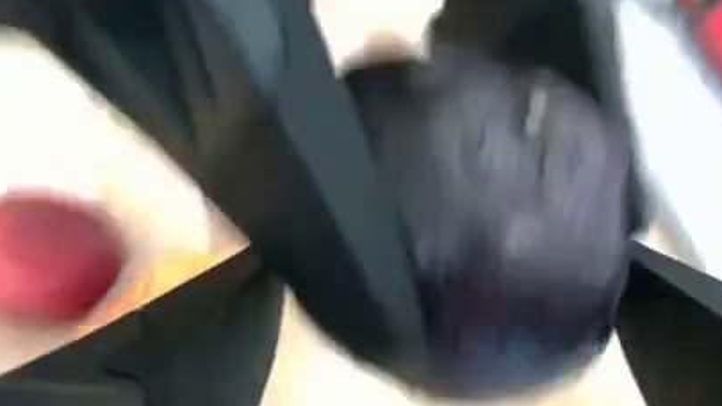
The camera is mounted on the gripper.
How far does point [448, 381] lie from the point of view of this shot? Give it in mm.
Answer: 78 millimetres.
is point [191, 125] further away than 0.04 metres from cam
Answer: Yes.
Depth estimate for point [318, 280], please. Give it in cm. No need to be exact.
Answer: 7 centimetres.
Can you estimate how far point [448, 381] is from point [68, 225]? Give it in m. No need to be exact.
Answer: 0.16 metres.
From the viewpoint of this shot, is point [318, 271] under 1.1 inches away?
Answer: No.
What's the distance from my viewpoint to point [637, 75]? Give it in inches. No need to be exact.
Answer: 9 inches.
